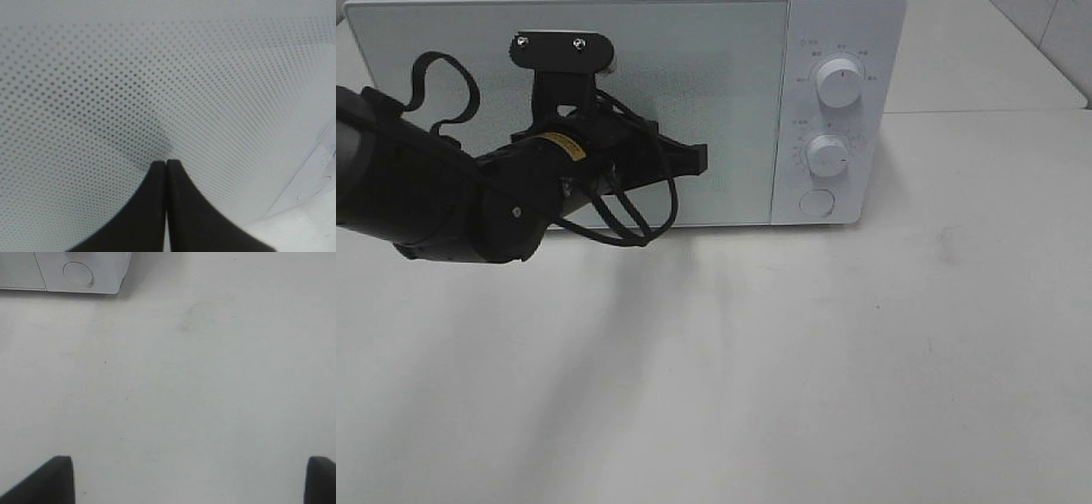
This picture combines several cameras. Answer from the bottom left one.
Find the distance between the surface at (35, 347) and the camera. (in mm) Answer: Looks like 479 mm.
What's the as-the-crow-flies distance from the surface at (169, 327) to the surface at (240, 474) in mm? Answer: I'd say 206 mm.
Estimate how far from the lens the surface at (169, 327) is. (in mm) Answer: About 486 mm from the camera.
how far apart the surface at (35, 347) and the surface at (227, 495)
(in mm) Answer: Approximately 278 mm.
Find the depth of the surface at (46, 453). (in mm) Answer: Estimated at 386 mm.
Can you estimate how far the surface at (46, 453) is from the surface at (312, 453) in mm? Answer: Straight line: 243 mm.
What's the camera depth reading for the surface at (227, 495) in mm? Answer: The surface at (227, 495) sits about 342 mm away.
Could you estimate how far the surface at (95, 494) is from the camera in mm? Answer: 357 mm.
